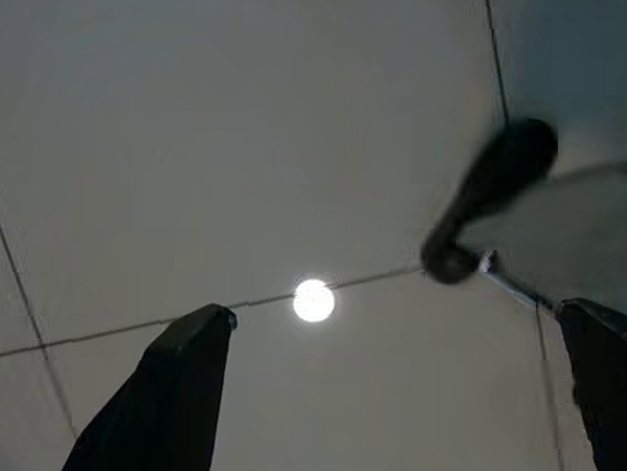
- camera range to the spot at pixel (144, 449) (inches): 3
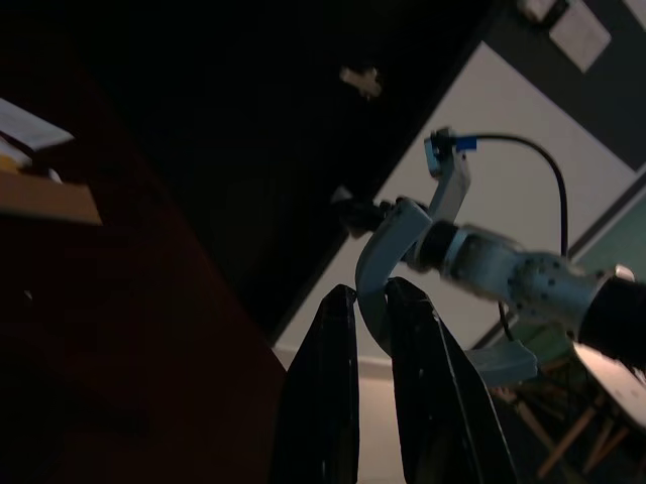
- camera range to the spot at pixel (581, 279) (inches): 11
